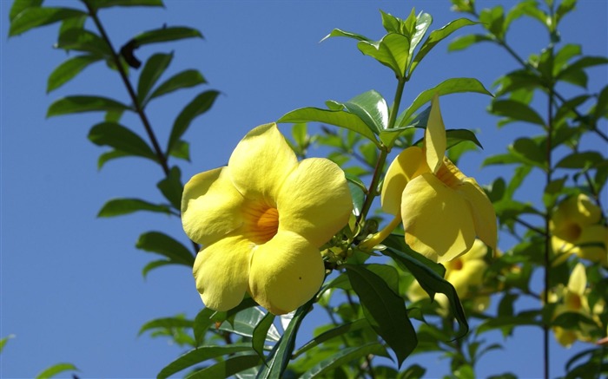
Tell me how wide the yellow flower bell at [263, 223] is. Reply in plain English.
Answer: Edge to edge, the yellow flower bell at [263, 223] spans 7.6 cm.
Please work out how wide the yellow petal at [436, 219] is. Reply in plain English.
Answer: The yellow petal at [436, 219] has a width of 3.9 cm.
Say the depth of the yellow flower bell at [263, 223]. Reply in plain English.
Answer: Looking through the camera, the yellow flower bell at [263, 223] is about 46.4 cm away.
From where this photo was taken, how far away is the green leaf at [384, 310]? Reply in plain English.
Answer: The green leaf at [384, 310] is at a depth of 47.7 cm.
